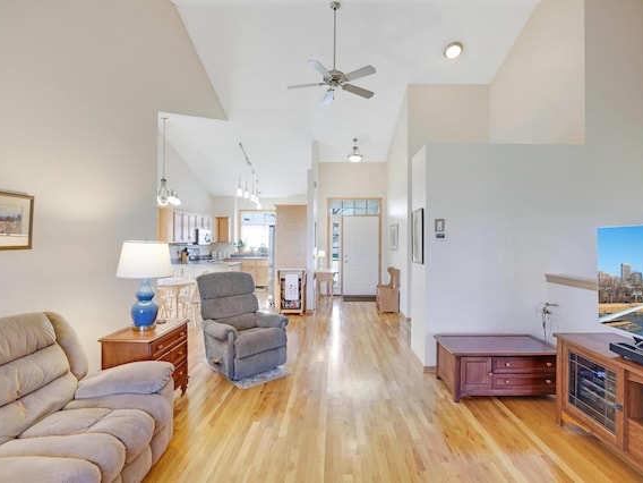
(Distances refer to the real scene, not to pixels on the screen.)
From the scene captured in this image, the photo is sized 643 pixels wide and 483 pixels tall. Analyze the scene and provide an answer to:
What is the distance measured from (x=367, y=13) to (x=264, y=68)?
1.72 metres

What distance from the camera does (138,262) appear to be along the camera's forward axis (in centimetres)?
270

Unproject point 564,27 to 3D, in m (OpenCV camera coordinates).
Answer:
(2.88, -2.53, 3.83)

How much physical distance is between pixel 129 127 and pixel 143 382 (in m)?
2.45

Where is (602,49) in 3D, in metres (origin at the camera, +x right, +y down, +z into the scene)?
(3.10, -2.11, 3.54)

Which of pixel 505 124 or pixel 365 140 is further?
pixel 365 140

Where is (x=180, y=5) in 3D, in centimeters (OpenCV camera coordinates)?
(-173, -290, 415)

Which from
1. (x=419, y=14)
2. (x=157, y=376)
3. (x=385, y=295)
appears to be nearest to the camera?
(x=157, y=376)

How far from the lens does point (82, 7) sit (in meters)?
2.80

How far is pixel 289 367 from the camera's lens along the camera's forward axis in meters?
3.76

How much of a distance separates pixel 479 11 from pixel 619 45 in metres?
1.64

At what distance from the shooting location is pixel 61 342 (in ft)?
7.52

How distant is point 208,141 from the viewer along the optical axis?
6.65 metres

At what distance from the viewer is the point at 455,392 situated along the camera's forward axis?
9.72ft

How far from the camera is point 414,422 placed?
2.63 m

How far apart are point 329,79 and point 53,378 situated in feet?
11.4

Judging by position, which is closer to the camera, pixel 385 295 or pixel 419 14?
pixel 419 14

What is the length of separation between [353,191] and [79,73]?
19.5ft

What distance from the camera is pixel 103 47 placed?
3.00 m

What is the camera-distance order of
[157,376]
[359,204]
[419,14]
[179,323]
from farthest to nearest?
[359,204], [419,14], [179,323], [157,376]

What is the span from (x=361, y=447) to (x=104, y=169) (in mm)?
3174

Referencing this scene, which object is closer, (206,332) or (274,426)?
(274,426)

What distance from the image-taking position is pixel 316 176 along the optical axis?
7.24 metres
